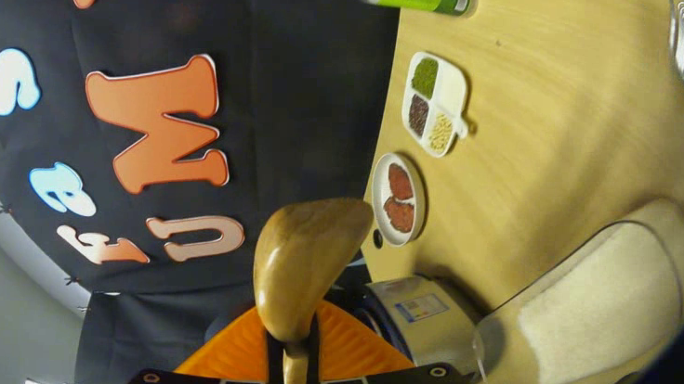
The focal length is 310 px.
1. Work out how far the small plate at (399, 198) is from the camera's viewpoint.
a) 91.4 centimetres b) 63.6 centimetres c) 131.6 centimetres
b
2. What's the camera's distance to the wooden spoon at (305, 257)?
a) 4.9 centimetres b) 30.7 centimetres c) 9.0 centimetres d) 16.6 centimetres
c
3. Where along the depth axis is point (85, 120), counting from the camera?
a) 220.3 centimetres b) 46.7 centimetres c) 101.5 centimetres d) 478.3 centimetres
b
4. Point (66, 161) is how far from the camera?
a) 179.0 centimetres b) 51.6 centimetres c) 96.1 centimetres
b
